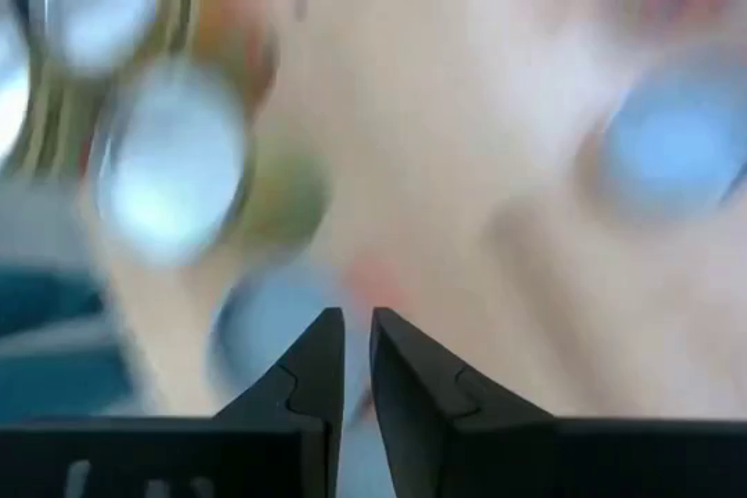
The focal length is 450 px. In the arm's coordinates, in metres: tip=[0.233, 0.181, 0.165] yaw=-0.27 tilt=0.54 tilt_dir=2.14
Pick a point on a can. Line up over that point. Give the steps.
Can: at (201, 188)
Where the gripper would land: (448, 280)
Gap right in the picture ≈ -0.073 m
Gap up in the picture ≈ 0.042 m
Picture right, in the arm's axes = (cos(yaw), sin(yaw)) = (cos(-0.27), sin(-0.27)) = (0.964, -0.267)
Picture up, in the arm's axes = (-sin(yaw), cos(yaw)) = (0.267, 0.964)
Move = gap right · picture right + gap up · picture up = -0.073 · (0.964, -0.267) + 0.042 · (0.267, 0.964) = (-0.059, 0.060) m
New position = tip + move = (0.233, 0.181) + (-0.059, 0.060) = (0.174, 0.241) m
Distance to move = √((-0.059)² + 0.060²) = 0.084 m
Lined up before the move (within 0.02 m)? 0.084 ≥ 0.02, so no
